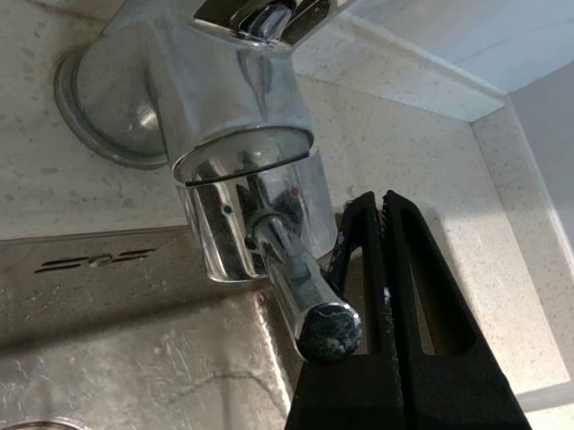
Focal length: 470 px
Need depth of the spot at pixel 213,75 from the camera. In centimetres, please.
About 13.6 cm.
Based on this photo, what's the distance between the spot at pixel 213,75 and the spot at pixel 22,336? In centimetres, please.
My estimate is 25.8 cm.
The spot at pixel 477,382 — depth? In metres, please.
The spot at pixel 477,382 sits about 0.073 m away.
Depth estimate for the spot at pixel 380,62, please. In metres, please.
Looks like 0.333 m.
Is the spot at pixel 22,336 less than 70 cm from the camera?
yes
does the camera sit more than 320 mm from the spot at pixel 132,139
no
